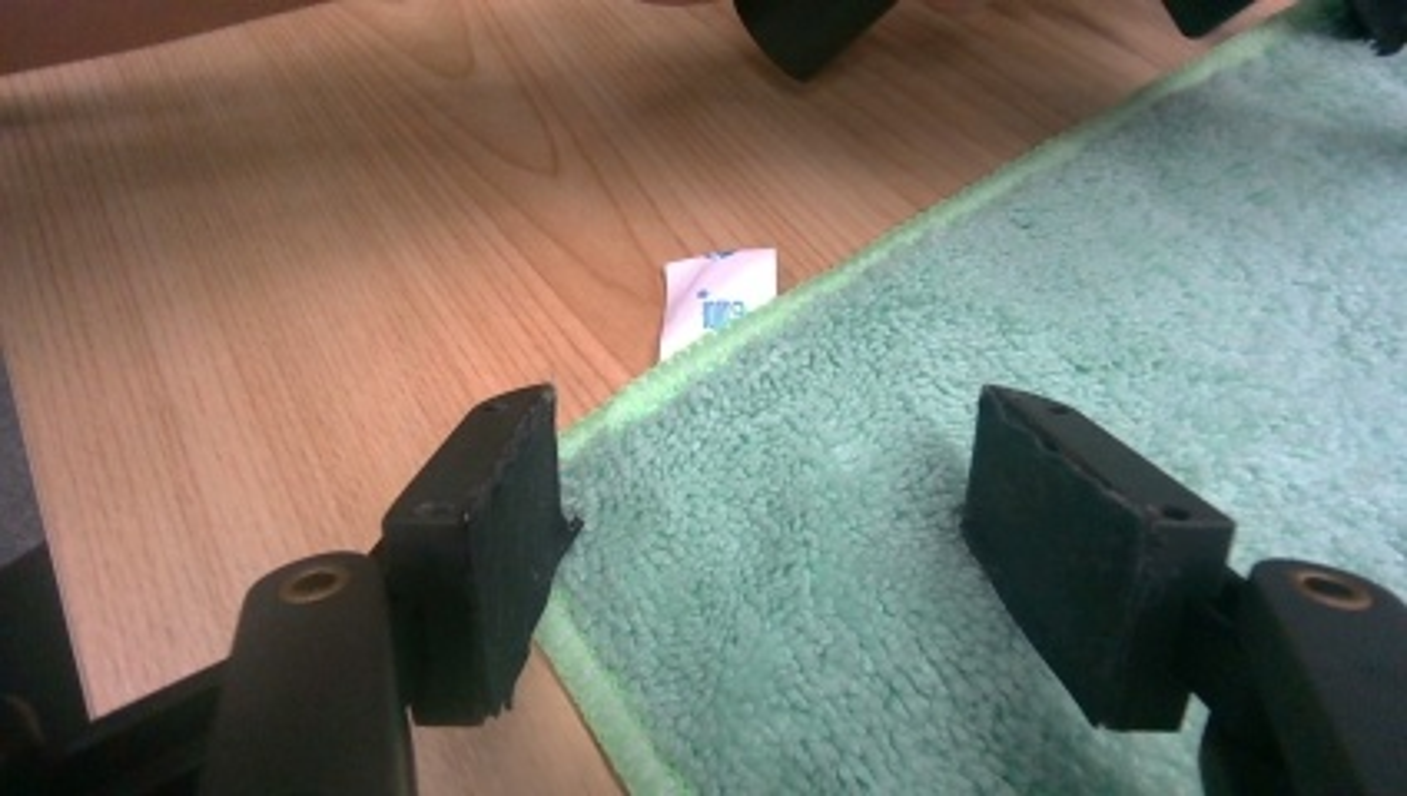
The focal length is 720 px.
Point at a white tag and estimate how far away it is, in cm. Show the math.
Location: (721, 283)
Opposite edges: (665, 305), (758, 305)
Apparent size = 758 − 665 = 93 px
Actual size ≈ 1.7 cm
Distance = focal length × actual size / apparent size = 720 × 1.7 / 93 = 13.2 cm
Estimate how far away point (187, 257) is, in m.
0.14
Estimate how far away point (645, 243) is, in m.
0.14
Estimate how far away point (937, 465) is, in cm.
10.7
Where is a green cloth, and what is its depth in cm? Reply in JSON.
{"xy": [1159, 276], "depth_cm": 13.2}
